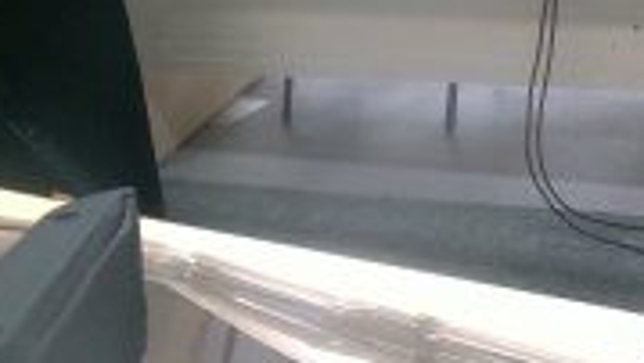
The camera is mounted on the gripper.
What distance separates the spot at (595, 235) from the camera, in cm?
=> 134.9 cm.
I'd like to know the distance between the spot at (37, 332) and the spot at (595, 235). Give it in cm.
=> Best guess: 137.8 cm.
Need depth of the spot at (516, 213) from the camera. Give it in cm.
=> Roughly 144.7 cm from the viewpoint.
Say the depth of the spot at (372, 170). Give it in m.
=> It's roughly 1.680 m from the lens.
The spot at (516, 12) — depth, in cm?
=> Roughly 125.2 cm.
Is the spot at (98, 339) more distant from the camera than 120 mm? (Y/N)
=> N.
